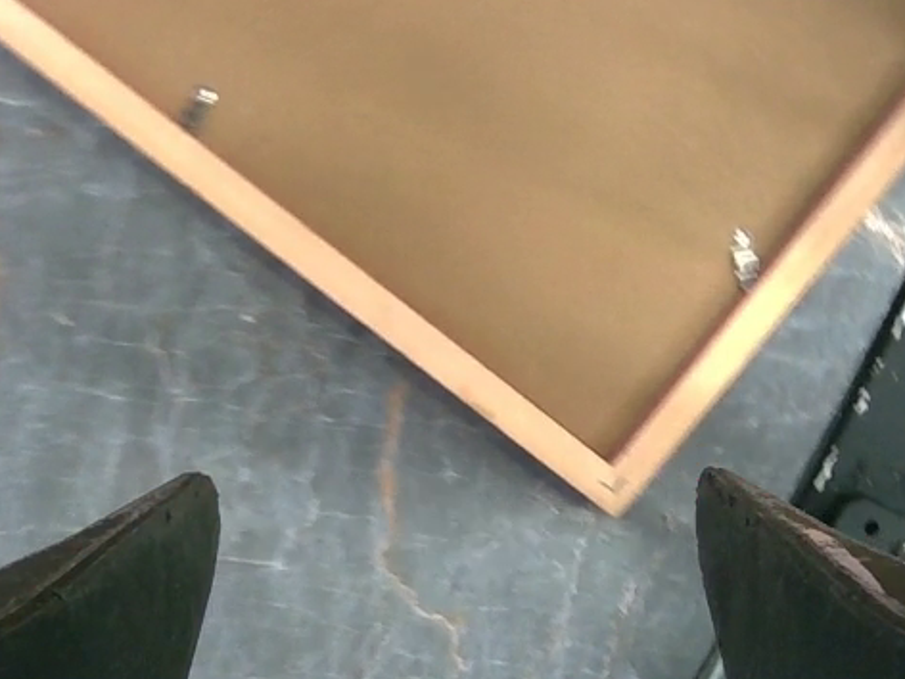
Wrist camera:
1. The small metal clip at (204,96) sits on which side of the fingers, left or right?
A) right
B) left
B)
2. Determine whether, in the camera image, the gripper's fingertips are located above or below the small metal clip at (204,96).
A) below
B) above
A)
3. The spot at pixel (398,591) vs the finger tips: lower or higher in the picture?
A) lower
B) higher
A)
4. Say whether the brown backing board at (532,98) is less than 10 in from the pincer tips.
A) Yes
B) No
A)
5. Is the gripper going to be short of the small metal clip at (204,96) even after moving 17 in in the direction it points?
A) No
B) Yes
A)
